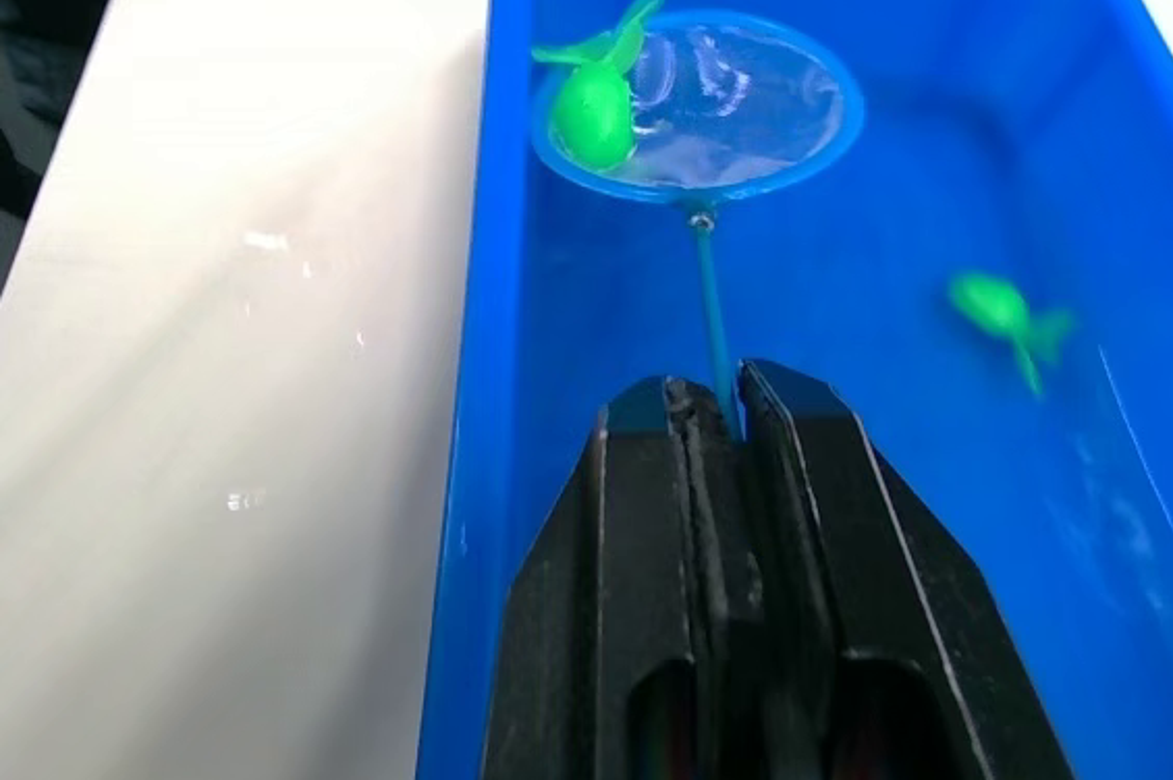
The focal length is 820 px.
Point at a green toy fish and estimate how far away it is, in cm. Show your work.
Pixel: (985, 297)
Opposite edges: (979, 272), (1058, 360)
Apparent size = sqrt((1058 - 979)**2 + (360 - 272)**2) = 118 px
Actual size ~ 3.5 cm
Distance from the camera = focal length * actual size / apparent size = 820 * 3.5 / 118 = 24.3 cm
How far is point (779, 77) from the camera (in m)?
0.202
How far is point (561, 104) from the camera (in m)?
0.179
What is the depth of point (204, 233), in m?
0.235
